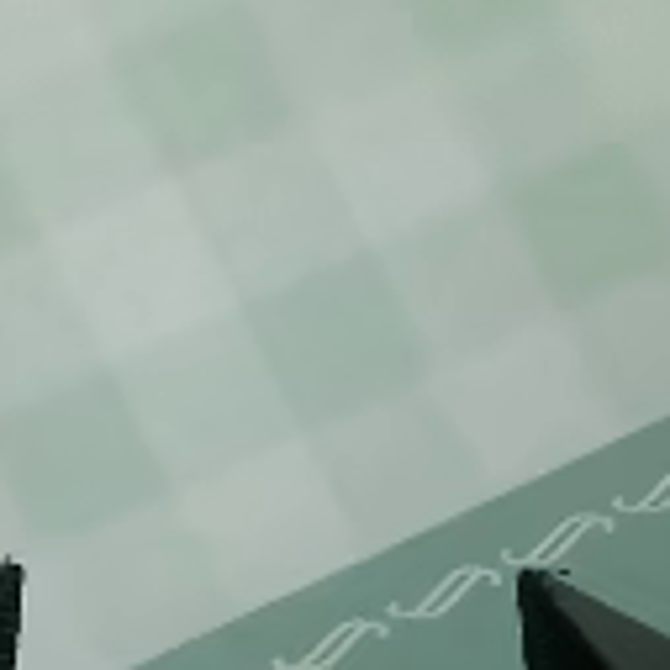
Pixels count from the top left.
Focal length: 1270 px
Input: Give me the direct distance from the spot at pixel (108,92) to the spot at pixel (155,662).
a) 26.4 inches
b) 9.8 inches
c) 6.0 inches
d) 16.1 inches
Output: c)
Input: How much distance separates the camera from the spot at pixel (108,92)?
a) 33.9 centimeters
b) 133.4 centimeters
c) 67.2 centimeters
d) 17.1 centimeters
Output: a)
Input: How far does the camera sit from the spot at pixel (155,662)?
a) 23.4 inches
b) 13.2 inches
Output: b)
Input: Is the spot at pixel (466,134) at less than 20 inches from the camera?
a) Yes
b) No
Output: a)
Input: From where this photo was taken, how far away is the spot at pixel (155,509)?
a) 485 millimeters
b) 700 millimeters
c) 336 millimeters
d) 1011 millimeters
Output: c)
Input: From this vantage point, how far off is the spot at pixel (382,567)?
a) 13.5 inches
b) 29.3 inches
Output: a)
